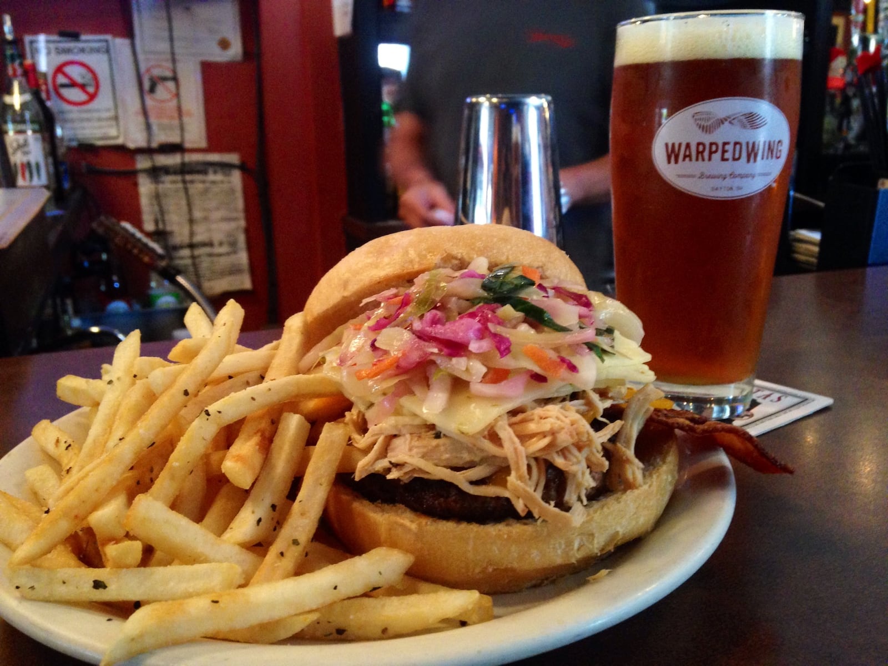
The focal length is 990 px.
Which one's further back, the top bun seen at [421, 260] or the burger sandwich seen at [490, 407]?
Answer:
The top bun is farther.
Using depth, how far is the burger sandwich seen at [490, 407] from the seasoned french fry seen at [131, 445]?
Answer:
Looks like 11.2 cm.
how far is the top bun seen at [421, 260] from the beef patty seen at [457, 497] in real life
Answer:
I get 10.2 cm.
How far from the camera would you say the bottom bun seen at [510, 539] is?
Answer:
The bottom bun seen at [510, 539] sits about 29.7 cm away.
